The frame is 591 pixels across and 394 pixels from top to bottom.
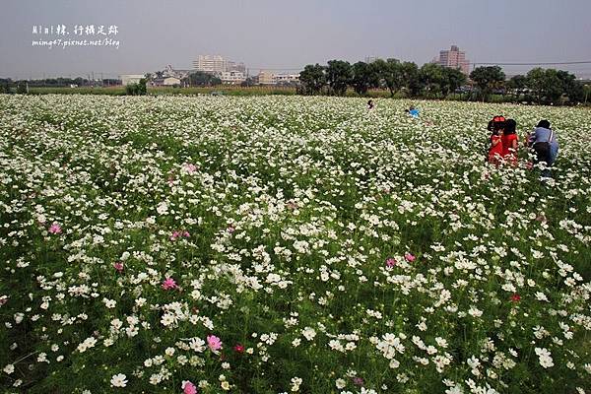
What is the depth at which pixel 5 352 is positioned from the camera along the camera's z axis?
2.71m

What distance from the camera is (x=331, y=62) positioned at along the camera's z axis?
5197 centimetres

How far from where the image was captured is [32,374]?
2.59 m

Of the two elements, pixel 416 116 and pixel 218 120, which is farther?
pixel 416 116

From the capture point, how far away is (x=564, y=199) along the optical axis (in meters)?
6.12

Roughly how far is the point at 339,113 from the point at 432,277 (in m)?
12.6

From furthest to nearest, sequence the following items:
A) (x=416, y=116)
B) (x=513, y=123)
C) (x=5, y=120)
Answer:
1. (x=416, y=116)
2. (x=5, y=120)
3. (x=513, y=123)

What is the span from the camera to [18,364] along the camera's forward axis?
264 centimetres

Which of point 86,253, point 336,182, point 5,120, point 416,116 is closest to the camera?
point 86,253

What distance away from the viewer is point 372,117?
14.1 meters

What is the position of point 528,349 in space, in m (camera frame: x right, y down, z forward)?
(1.74, 1.14, 2.96)

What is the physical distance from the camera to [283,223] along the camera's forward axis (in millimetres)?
4453

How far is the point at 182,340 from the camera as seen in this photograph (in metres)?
2.61

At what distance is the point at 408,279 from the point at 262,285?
1.27 m

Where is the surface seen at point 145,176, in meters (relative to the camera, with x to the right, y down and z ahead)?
(-2.20, -0.30, 5.79)

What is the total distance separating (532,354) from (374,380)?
1342 mm

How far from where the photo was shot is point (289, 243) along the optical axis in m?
4.07

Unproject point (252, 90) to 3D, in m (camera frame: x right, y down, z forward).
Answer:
(-4.91, -12.24, 45.25)

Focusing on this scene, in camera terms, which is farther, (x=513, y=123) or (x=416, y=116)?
(x=416, y=116)

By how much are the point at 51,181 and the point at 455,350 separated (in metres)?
5.20

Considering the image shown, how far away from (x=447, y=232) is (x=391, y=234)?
2.21 ft

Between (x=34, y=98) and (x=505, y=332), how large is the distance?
2429 centimetres
